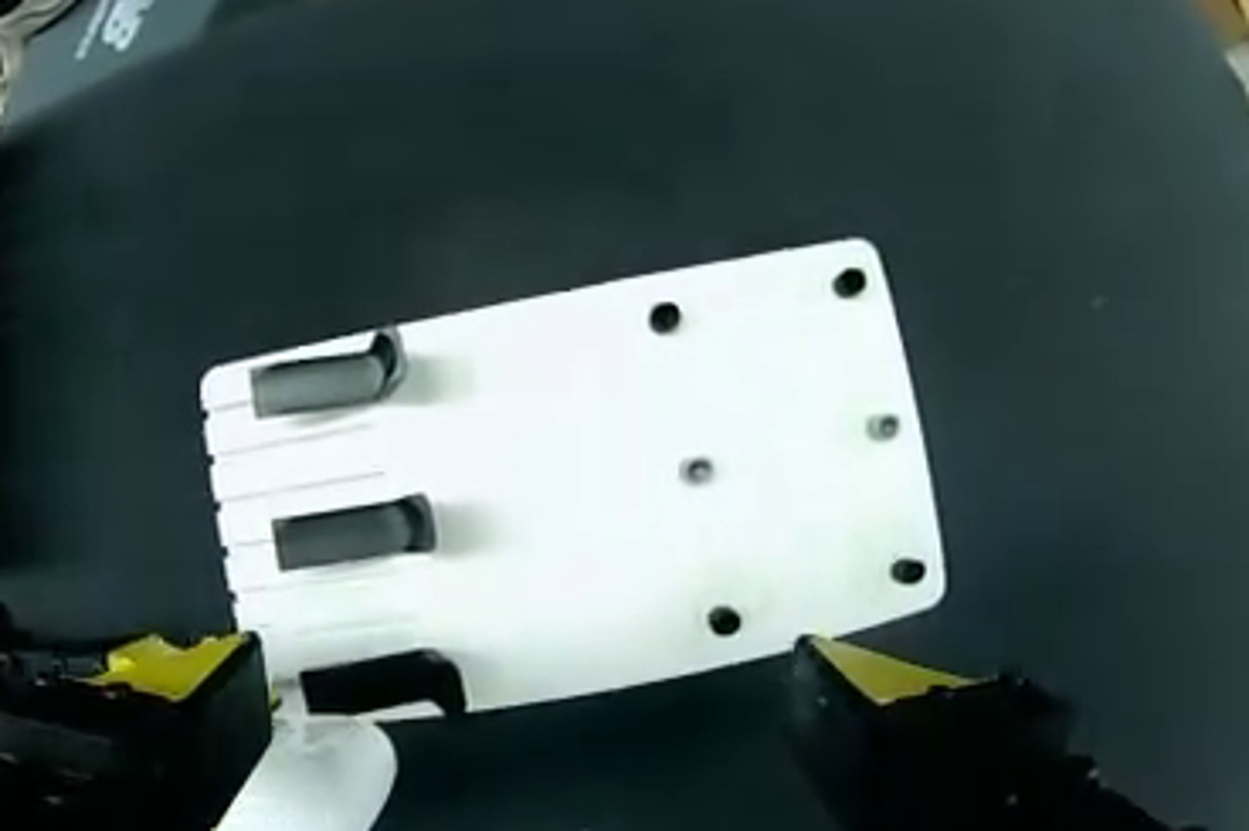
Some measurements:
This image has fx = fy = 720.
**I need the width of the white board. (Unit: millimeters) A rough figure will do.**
158 millimeters.

